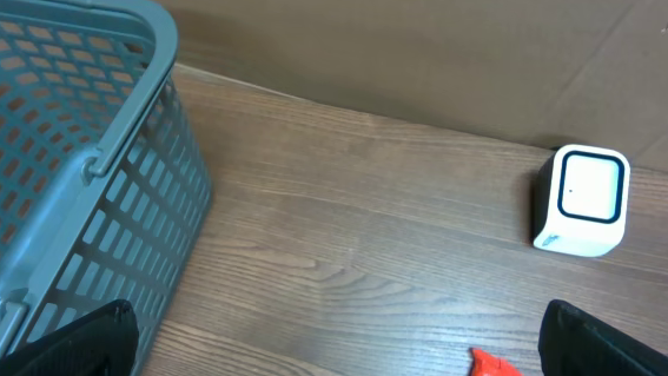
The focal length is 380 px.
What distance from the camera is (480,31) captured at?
1.474ft

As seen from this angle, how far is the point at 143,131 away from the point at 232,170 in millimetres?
258

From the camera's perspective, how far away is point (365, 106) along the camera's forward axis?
629 millimetres

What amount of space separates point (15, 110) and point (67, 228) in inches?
12.90

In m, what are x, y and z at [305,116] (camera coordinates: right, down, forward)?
(-0.046, -0.117, 0.625)

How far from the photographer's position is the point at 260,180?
22.58 inches

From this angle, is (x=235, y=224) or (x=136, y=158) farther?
(x=235, y=224)

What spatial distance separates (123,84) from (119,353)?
17.43 inches

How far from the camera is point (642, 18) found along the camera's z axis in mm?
380

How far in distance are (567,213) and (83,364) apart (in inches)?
20.33

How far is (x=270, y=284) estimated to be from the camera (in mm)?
505

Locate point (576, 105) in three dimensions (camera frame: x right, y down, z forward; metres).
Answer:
(0.321, -0.109, 0.503)

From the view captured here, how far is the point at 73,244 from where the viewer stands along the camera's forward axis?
26.0 centimetres

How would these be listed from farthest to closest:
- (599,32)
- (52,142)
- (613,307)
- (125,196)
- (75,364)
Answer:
(52,142), (613,307), (599,32), (125,196), (75,364)

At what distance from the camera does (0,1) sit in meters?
0.366

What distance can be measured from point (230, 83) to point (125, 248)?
15.42 inches

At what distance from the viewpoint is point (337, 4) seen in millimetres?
480

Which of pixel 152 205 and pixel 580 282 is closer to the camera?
pixel 152 205

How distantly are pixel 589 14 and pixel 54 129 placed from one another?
2.242 feet

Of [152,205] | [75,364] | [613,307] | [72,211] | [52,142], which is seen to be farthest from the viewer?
[52,142]

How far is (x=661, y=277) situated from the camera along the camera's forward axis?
498mm

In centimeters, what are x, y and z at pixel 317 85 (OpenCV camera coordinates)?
(-2.7, -16.9, 63.1)
